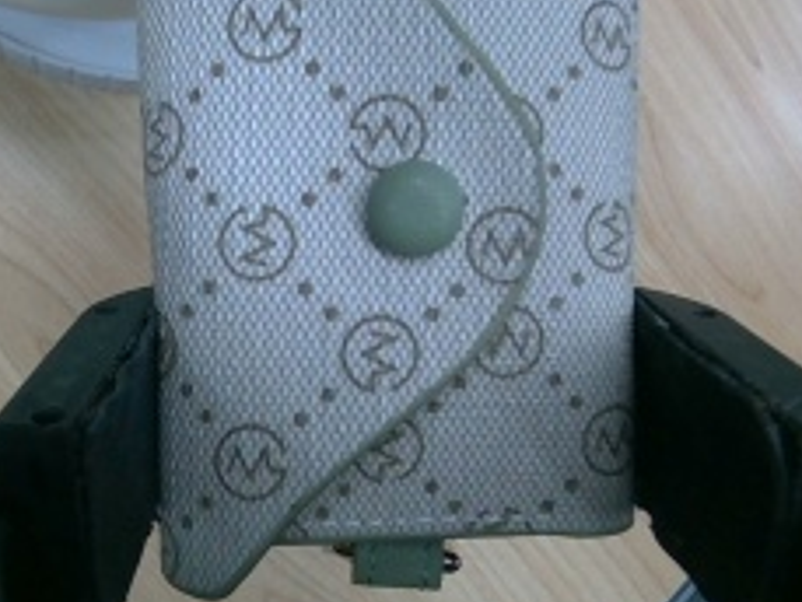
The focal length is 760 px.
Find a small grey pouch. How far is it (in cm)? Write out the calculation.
Location: (393, 201)
Edge pixels: (155, 234), (632, 234)
Size in pixels = 632 - 155 = 477 px
True size ≈ 5.4 cm
Depth = focal length × true size / size in pixels = 760 × 5.4 / 477 = 8.6 cm
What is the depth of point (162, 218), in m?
0.09
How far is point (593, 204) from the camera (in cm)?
8.5
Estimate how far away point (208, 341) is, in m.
0.09
